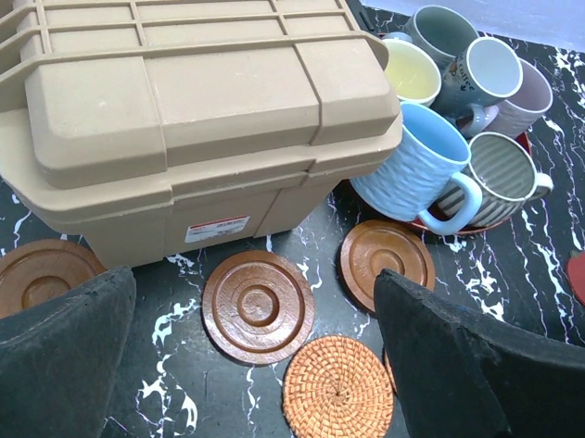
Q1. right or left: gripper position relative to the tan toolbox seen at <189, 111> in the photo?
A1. right

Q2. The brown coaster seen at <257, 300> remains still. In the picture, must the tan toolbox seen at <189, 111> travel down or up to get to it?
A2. down

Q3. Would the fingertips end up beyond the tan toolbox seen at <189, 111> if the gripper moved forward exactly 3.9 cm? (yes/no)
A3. no

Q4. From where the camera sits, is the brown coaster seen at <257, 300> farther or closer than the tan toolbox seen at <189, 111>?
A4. farther

